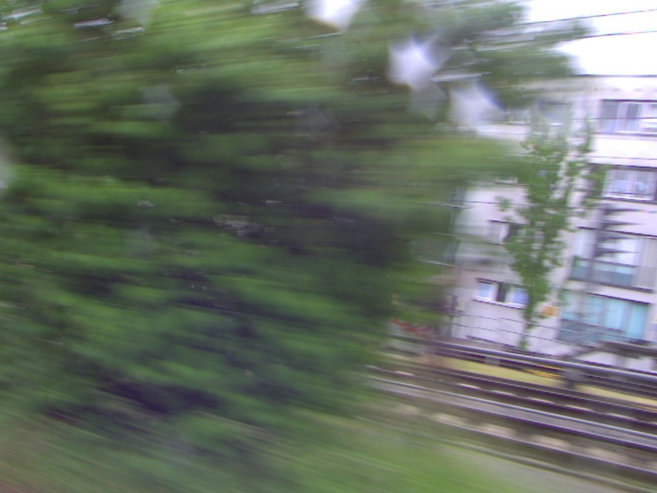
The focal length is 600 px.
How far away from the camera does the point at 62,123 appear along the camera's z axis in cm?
336

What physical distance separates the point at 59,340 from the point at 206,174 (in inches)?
77.1

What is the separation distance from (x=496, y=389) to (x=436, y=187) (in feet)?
33.1

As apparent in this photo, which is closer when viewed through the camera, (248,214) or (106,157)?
(106,157)

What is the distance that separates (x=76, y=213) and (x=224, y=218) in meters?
0.90

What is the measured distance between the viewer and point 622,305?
27127 mm

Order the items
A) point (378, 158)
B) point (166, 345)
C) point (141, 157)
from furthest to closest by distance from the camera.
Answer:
point (141, 157) > point (166, 345) > point (378, 158)

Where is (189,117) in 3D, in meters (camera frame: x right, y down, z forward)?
(-0.75, -0.66, 3.22)

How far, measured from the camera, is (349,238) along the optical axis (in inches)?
129

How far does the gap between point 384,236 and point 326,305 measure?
531 mm

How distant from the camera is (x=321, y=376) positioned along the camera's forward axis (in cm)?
353

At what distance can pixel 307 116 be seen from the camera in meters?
3.01

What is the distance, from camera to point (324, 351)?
3396 millimetres

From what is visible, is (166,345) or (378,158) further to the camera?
(166,345)

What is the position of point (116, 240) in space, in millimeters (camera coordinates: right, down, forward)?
(-1327, -38, 3666)

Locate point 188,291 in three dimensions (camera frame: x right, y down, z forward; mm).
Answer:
(-857, 264, 3607)

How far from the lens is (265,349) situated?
3.97 meters

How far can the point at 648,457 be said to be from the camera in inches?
304

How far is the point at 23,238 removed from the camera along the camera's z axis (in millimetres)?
3996

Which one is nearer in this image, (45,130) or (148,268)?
(148,268)

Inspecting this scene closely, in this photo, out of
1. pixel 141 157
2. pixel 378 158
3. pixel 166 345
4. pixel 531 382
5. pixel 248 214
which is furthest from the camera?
pixel 531 382

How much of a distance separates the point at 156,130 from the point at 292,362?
4.99ft

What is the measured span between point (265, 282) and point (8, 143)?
220 cm
